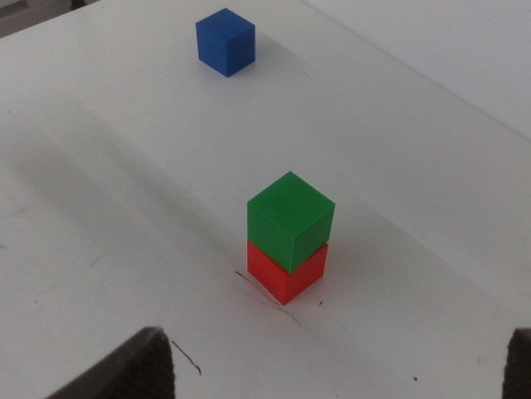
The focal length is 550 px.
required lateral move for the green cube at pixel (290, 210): left
